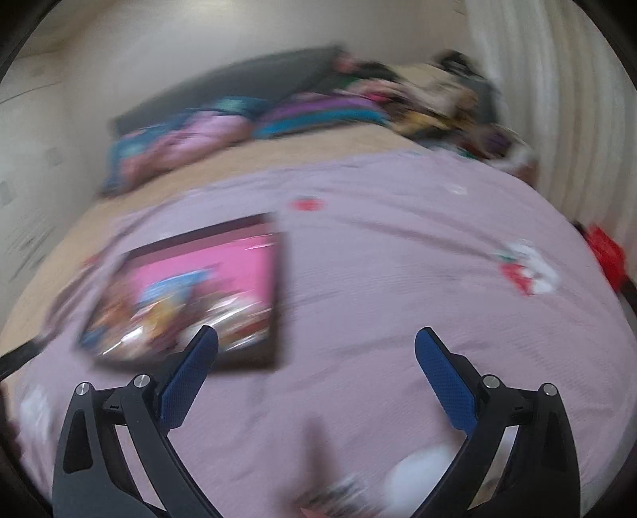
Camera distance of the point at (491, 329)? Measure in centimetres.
17.6 cm
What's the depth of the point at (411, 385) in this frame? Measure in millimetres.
157 mm
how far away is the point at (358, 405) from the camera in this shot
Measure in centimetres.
15.5 cm
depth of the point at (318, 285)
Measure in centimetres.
26.1 cm
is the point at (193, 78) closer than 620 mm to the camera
no
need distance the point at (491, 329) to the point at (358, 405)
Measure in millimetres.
139 mm
